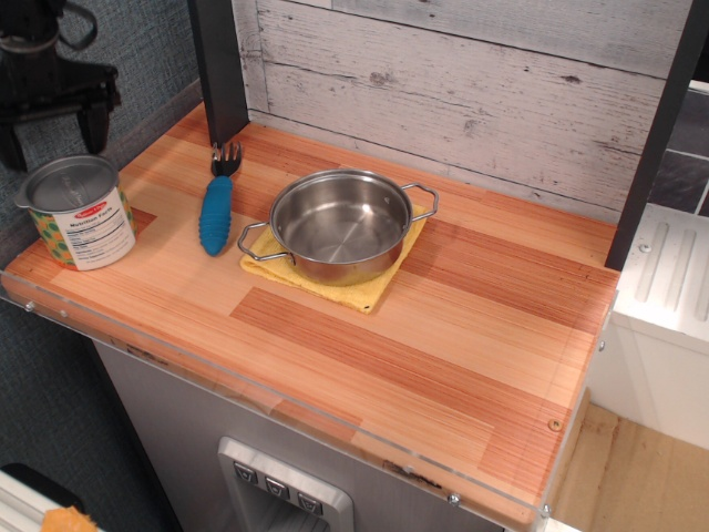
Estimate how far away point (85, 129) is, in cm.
49.5
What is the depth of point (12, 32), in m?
0.39
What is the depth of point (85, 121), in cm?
48.1
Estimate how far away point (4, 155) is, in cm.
45.7
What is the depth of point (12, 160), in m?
0.46
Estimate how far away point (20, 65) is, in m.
0.41
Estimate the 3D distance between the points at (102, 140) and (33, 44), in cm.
10.0
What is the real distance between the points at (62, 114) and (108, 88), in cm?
3.6
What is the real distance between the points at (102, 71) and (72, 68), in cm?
1.9
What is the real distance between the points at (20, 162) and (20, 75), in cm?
7.6
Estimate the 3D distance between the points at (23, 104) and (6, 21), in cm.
7.7
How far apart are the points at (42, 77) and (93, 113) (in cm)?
4.6
